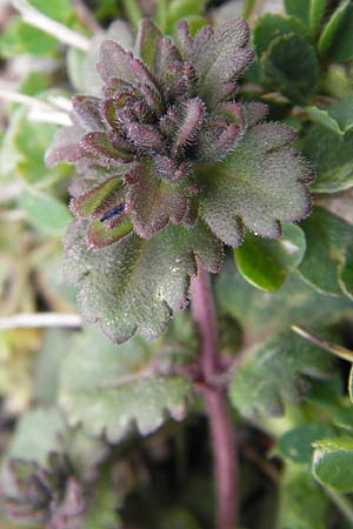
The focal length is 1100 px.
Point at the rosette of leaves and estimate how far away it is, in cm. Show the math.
Position in the image: (170, 173)
Opposite edges: (113, 340), (224, 22)
Apparent span = √((224 - 113)² + (340 - 22)²) = 337 px
Real span ≈ 2.0 cm
Distance from the camera = focal length · real span / apparent span = 1100 · 2.0 / 337 = 6.5 cm
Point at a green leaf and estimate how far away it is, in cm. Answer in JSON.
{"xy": [137, 276], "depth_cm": 6.7}
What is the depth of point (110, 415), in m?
0.083
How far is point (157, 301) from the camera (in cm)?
6.7
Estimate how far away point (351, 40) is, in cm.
7.3
